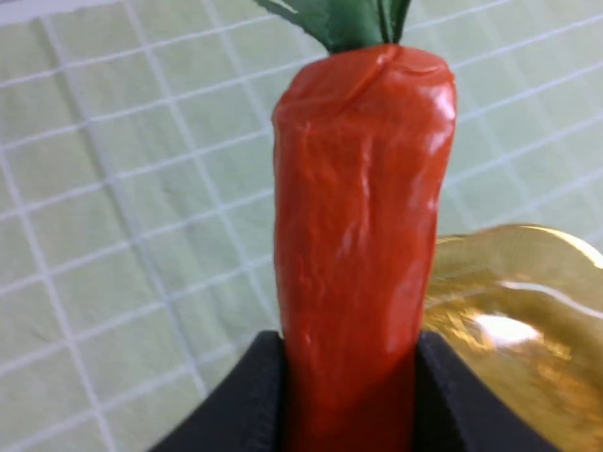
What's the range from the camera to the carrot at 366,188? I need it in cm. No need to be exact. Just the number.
9
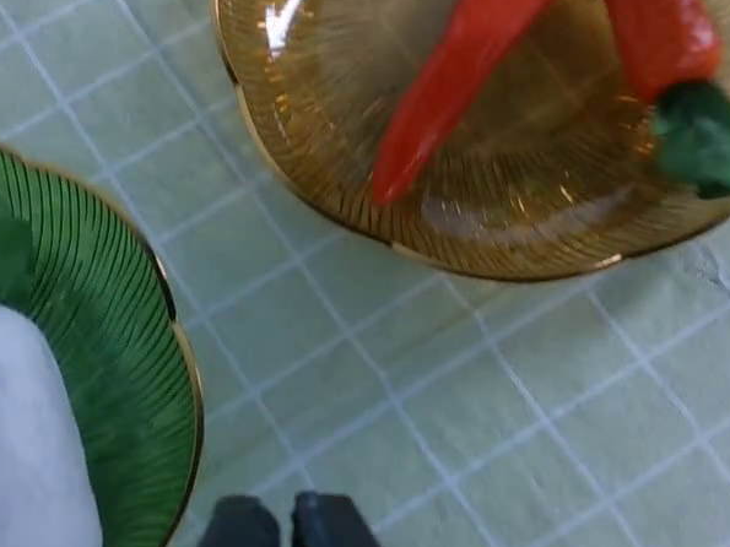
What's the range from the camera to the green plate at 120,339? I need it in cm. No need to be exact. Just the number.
44
